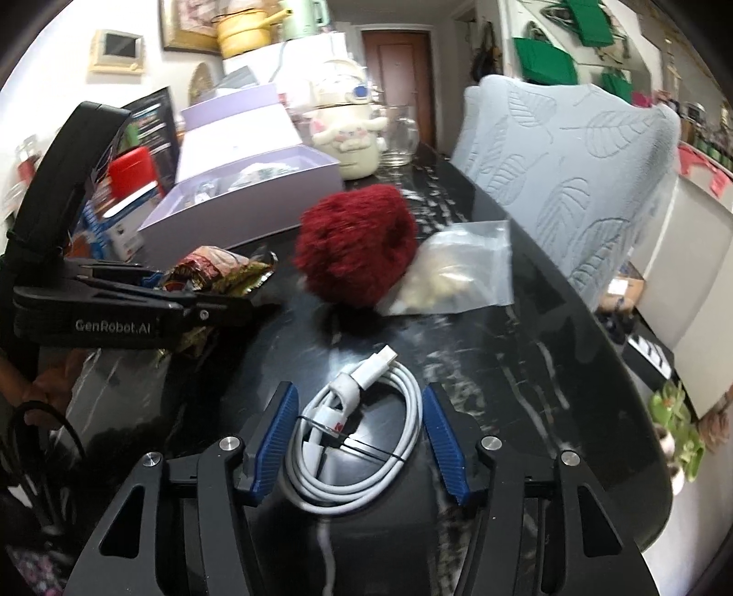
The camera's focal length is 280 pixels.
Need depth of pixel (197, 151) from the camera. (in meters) Approx. 0.400 meters
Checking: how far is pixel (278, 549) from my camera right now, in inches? Approx. 3.1 inches
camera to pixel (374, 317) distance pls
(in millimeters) Approx. 173 millimeters
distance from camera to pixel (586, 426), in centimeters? Approx. 10.0 centimeters
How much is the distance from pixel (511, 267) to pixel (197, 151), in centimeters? Approx. 54.0 centimeters
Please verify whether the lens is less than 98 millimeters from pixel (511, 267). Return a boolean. False
